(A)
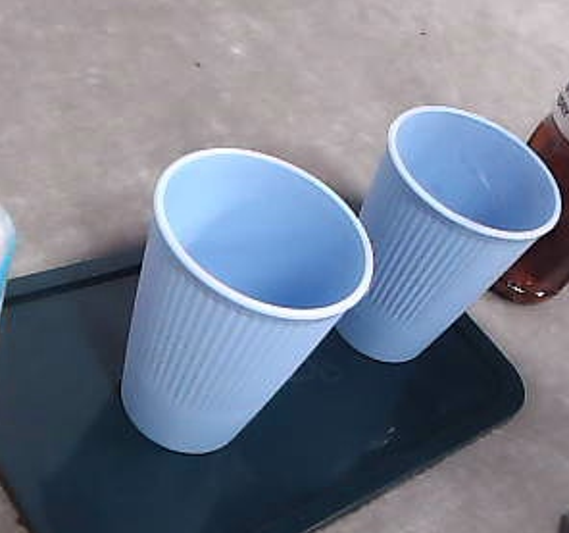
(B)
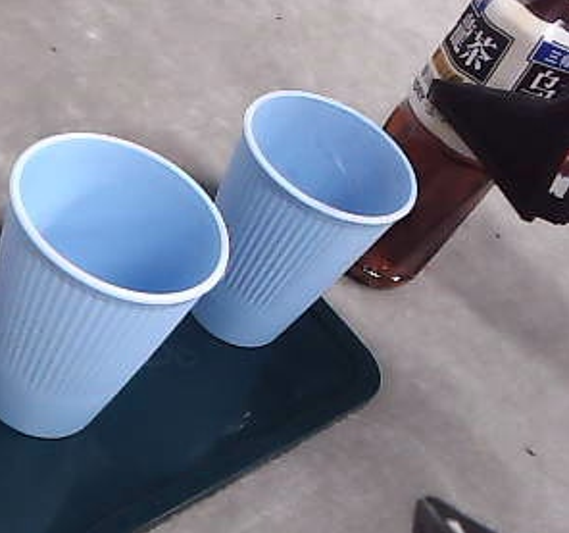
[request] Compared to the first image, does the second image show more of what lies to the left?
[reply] No.
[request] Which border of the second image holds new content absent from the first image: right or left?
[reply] Right.
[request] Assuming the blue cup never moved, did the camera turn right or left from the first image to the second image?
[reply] Right.
